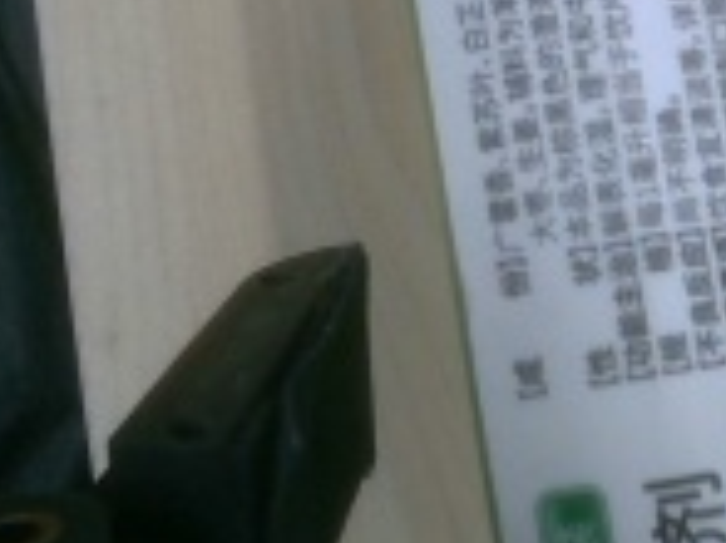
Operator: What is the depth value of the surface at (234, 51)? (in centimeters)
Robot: Roughly 17.5 cm
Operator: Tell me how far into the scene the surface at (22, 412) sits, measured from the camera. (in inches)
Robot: Roughly 10.9 in
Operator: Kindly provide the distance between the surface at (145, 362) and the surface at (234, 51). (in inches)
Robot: Roughly 2.0 in
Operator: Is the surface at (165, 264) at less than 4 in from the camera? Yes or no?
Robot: No
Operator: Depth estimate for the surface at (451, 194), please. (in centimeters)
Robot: Roughly 7.5 cm
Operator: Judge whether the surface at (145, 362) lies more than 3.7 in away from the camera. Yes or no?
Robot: Yes
